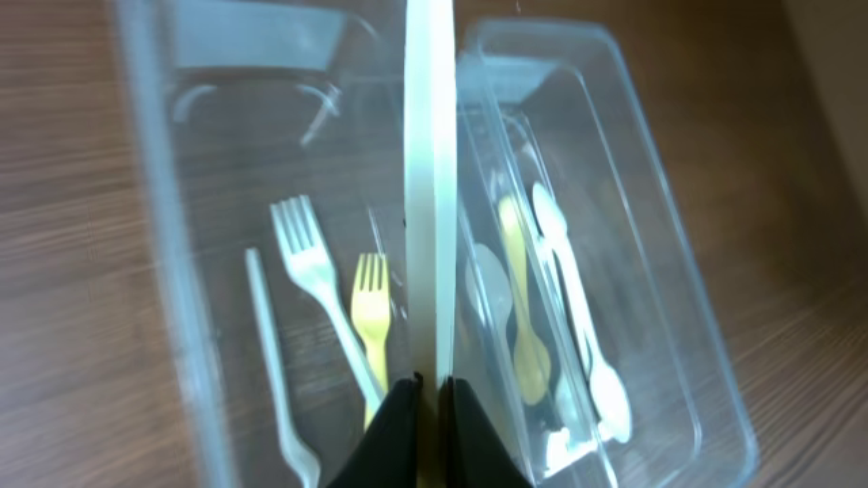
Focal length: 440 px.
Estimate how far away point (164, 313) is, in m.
0.236
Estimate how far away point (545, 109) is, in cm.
39.2
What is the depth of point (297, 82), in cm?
29.5
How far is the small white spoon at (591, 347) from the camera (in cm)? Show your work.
Actual span ≈ 22.2 cm
Endpoints: (535, 185), (625, 441)
Span in the image = √((625 − 535)² + (441 − 185)²) = 271 px
Distance from the camera = focal length × actual span ÷ span in the image = 440 × 22.2 ÷ 271 = 36.0 cm
